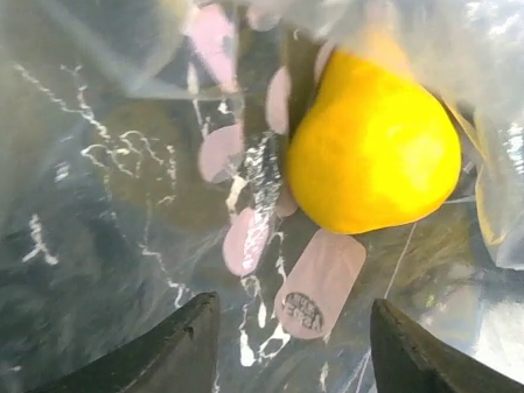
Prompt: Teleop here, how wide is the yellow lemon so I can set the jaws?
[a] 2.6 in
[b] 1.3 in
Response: [a]

